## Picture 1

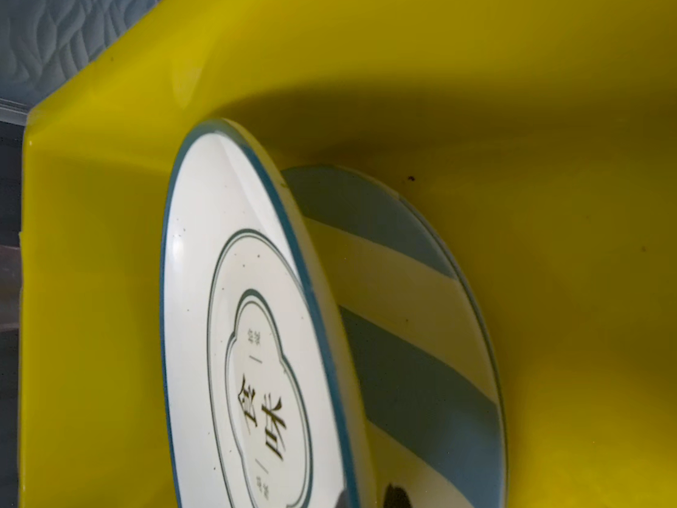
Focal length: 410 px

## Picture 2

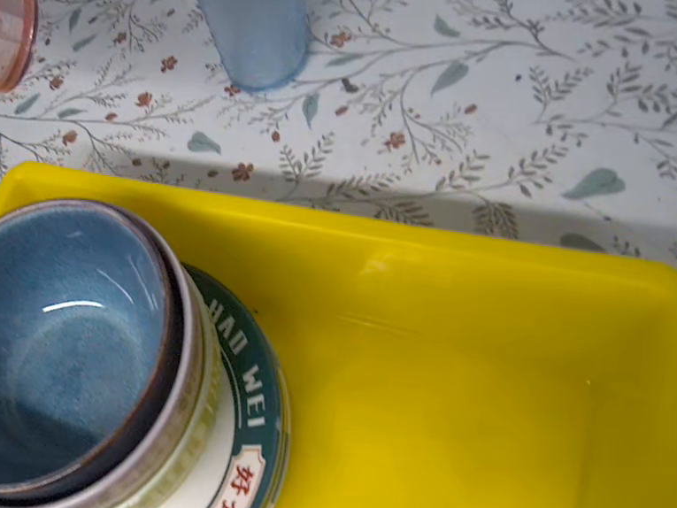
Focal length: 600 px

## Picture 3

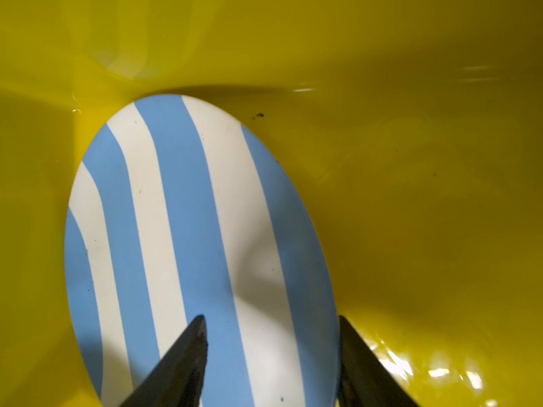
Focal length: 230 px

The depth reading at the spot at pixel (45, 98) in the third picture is 0.143 m.
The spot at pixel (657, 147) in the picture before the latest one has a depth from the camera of 0.434 m.
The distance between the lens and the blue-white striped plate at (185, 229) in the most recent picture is 0.122 m.
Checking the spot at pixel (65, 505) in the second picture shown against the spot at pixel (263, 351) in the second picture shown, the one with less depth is the spot at pixel (65, 505) in the second picture shown.
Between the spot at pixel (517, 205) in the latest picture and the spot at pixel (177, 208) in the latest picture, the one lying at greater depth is the spot at pixel (177, 208) in the latest picture.
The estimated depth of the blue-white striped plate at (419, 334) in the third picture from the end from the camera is 0.139 m.
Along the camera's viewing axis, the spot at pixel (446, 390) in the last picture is 0.098 m out.
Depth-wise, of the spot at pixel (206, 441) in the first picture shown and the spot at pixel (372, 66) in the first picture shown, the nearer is the spot at pixel (372, 66) in the first picture shown.
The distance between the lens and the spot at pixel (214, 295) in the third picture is 0.117 m.
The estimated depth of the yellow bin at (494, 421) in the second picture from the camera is 0.356 m.
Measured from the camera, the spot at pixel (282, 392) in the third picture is 0.101 m away.
